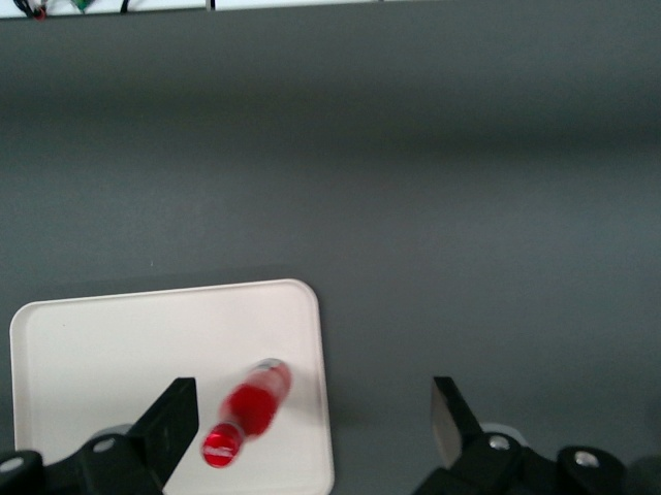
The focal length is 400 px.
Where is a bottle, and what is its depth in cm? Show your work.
Position in the image: (246, 411)
Opposite edges: (227, 397), (265, 429)
Apparent size = √((265 - 227)² + (429 - 397)²) = 50 px
Physical size ≈ 4.4 cm
Depth = focal length × physical size / apparent size = 400 × 4.4 / 50 = 35.2 cm
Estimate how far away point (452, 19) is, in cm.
47.2
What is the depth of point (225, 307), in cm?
46.4
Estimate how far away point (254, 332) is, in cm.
46.2
